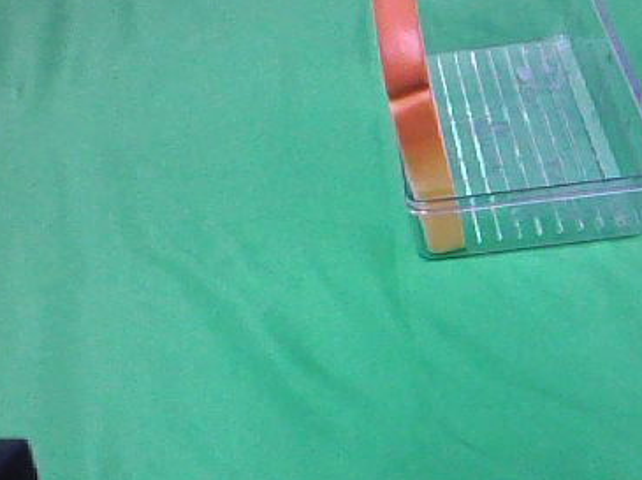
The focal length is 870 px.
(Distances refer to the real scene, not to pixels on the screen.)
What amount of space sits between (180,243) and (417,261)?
0.433ft

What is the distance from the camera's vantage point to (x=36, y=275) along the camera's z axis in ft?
1.58

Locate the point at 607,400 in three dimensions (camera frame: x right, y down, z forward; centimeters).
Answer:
(13.2, 7.4, 39.2)

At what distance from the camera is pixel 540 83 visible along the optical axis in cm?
53.9

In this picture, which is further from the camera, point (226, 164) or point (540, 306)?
point (226, 164)

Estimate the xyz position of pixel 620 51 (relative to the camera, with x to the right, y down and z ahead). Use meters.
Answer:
(0.164, -0.103, 0.473)

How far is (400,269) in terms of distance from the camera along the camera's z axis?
45.5 cm

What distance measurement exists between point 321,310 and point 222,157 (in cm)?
13.3

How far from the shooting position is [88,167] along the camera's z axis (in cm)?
53.2

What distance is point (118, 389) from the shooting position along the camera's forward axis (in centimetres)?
42.7

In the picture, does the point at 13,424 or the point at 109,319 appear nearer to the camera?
the point at 13,424

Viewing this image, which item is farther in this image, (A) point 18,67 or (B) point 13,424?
(A) point 18,67

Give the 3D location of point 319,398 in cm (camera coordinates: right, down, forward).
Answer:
(-0.1, 7.5, 41.0)

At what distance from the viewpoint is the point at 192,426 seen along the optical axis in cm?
40.8

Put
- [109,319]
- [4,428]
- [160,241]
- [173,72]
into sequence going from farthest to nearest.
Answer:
[173,72] > [160,241] > [109,319] > [4,428]

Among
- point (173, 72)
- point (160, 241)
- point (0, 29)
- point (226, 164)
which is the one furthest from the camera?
point (0, 29)

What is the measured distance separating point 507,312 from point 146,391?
18.1cm

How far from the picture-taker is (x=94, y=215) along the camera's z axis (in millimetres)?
507

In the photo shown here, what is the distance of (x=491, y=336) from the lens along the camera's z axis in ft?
1.38

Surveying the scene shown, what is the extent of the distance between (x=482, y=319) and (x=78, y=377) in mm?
202

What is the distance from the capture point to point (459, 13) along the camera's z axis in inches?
22.05

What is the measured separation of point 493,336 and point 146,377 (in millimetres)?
171

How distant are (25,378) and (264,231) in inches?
5.64
